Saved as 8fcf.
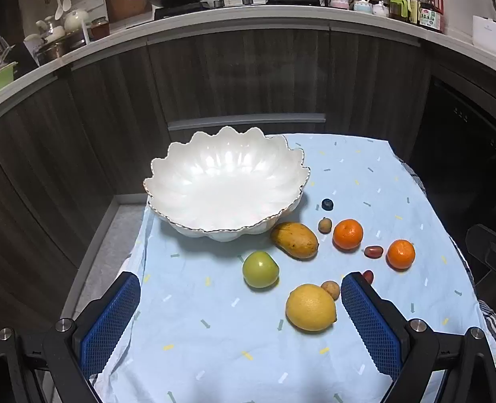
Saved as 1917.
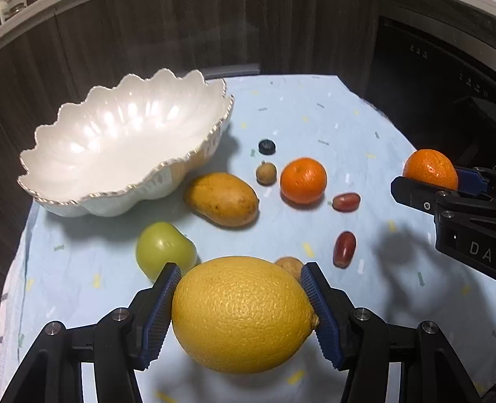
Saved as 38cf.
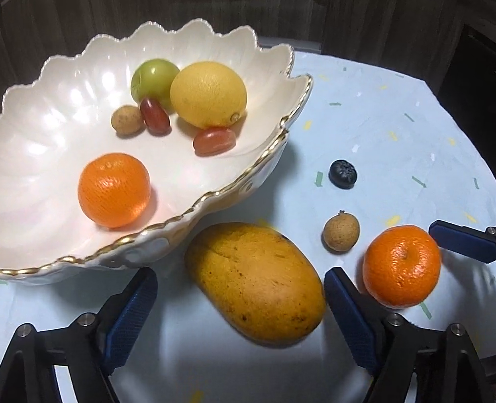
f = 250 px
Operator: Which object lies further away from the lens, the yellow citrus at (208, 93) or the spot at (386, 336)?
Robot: yellow citrus at (208, 93)
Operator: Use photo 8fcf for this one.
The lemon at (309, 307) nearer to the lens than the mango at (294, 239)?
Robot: yes
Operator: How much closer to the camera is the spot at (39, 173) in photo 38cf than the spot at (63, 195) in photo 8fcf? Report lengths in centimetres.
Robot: 57.7
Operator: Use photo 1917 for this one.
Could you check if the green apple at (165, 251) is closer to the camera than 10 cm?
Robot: no
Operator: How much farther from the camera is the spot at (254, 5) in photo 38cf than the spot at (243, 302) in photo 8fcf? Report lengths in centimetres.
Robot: 13.2
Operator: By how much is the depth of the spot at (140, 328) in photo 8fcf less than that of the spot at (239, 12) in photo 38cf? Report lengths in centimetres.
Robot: 18.0
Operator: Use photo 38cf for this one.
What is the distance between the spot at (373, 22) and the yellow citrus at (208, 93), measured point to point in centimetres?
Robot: 59.1
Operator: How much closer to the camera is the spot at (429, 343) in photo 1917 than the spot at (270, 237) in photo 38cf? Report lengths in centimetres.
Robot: 6.3
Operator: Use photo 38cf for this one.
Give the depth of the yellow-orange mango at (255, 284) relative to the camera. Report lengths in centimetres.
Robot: 9.7
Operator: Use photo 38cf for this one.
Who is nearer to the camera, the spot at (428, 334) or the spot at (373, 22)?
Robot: spot at (428, 334)
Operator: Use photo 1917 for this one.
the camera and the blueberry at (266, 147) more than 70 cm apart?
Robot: no
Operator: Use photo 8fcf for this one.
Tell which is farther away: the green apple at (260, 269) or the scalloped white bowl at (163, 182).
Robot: scalloped white bowl
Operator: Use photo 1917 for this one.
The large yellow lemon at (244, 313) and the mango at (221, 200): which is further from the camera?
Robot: mango
